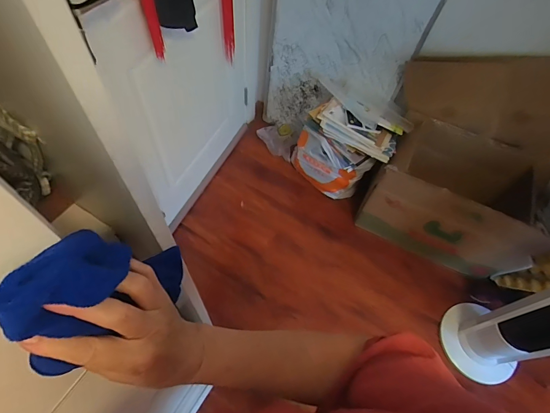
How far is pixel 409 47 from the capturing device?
128.0 cm

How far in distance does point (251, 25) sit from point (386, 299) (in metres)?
1.318

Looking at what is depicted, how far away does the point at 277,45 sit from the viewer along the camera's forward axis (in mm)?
1494

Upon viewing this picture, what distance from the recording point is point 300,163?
5.333ft

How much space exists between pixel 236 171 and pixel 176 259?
1.421 m

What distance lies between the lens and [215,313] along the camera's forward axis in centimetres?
135.6

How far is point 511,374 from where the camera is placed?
4.150 feet

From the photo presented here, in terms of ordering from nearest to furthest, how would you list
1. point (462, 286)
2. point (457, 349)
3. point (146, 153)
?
point (146, 153)
point (457, 349)
point (462, 286)

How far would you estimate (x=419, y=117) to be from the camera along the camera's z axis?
4.681ft

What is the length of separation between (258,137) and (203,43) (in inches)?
26.47

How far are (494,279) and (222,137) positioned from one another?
139.3 cm

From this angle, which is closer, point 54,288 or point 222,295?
point 54,288

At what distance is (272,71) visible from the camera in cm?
159.8

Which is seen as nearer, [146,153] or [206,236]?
[146,153]

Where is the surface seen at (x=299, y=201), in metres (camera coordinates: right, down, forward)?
(0.132, -0.026, 1.806)

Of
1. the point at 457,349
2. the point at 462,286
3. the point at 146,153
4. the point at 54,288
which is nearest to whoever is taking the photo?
the point at 54,288

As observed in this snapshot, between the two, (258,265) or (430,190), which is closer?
(430,190)

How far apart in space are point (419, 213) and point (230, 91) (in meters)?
0.984

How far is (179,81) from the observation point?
1.144 metres

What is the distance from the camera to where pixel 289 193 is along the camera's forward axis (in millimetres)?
1817

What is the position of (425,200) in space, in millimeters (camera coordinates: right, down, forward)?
(570, -22, 1262)

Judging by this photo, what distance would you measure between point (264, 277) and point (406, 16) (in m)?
1.170

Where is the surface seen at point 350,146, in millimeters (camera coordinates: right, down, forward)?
(315, -248, 1383)
